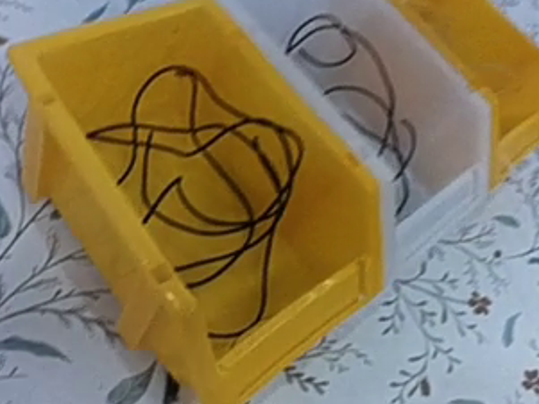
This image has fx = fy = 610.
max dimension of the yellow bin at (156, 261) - 7.3 inches
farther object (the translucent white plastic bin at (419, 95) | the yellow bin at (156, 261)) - the translucent white plastic bin
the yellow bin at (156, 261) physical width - 5.0 inches
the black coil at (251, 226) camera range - 12.6 inches
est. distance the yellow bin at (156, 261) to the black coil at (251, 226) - 4.3 inches
